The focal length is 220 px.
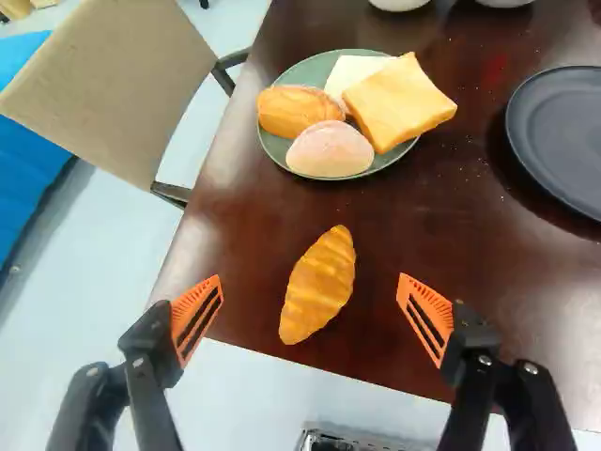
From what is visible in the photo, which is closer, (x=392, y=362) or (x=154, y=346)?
(x=154, y=346)

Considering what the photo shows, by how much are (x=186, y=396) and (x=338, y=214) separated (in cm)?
112.0

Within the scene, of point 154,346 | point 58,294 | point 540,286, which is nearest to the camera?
point 154,346

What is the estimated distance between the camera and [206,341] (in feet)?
3.292

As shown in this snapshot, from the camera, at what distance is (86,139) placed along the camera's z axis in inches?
16.80

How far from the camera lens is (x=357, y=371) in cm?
24.0

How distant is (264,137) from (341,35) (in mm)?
275

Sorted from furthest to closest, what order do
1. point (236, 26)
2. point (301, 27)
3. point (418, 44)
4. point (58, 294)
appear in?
point (236, 26)
point (58, 294)
point (301, 27)
point (418, 44)

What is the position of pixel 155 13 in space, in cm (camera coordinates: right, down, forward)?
(-34.2, -49.3, 48.1)

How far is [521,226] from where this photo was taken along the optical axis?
0.851ft

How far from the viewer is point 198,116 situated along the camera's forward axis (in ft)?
4.836

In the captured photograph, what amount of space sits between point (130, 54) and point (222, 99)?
1.170 m

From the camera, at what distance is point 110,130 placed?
45.4 centimetres

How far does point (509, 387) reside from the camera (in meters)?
0.101

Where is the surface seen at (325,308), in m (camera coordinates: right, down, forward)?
(0.017, 0.077, 0.233)

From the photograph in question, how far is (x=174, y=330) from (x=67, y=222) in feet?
6.351

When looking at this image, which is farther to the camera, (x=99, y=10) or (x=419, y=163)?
(x=99, y=10)

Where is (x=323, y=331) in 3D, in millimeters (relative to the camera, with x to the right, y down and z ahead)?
(17, 112, 259)

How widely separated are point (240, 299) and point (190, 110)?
1.686 m

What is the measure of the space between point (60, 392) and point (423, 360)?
1.700m

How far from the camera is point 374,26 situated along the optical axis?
41.8 centimetres

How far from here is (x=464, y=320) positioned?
0.387 feet
